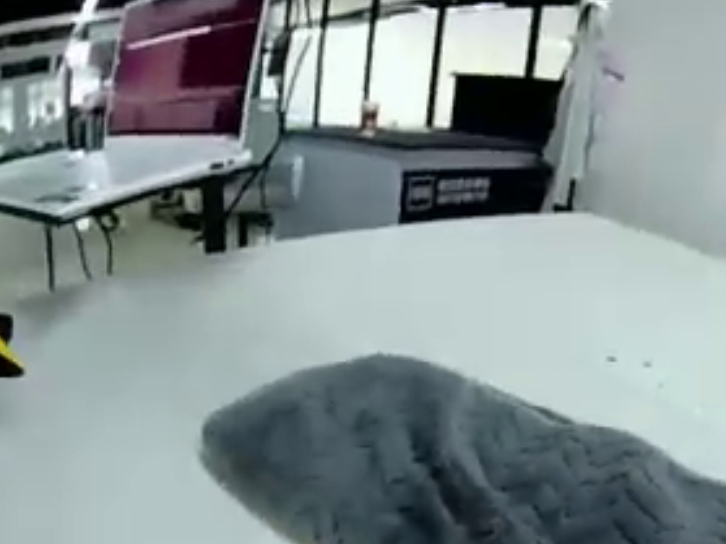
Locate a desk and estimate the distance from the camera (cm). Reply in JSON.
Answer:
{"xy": [105, 180], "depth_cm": 55.5}

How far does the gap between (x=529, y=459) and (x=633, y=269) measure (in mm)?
586

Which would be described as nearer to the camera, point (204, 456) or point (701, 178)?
point (204, 456)

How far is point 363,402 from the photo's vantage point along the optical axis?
0.338m

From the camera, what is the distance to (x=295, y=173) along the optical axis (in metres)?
2.824

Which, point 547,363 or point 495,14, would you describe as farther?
point 495,14

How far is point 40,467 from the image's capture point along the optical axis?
30.1 cm

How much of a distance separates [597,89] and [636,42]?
0.350 meters

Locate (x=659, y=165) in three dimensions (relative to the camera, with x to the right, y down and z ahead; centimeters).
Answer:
(140.0, -58.0, 237.6)

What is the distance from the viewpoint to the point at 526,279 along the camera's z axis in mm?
666

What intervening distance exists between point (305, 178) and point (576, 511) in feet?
8.915

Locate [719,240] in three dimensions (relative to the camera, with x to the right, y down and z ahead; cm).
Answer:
(166.2, -22.1, 222.4)

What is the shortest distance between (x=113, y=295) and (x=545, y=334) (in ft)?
1.555

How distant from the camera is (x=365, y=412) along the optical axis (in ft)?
1.075

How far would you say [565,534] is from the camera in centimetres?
21.4

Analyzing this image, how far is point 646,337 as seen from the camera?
510 millimetres

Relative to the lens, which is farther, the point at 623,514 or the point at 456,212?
the point at 456,212

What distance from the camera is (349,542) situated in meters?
0.235
